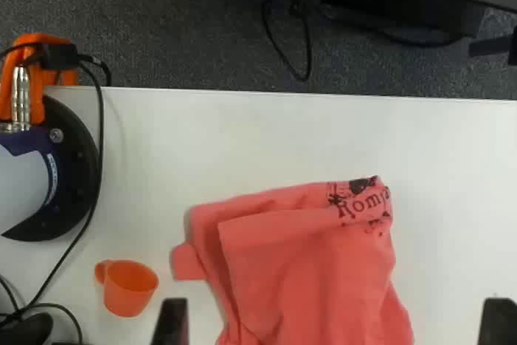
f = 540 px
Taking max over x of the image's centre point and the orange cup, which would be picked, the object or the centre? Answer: The centre.
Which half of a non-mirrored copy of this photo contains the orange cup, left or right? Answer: Left.
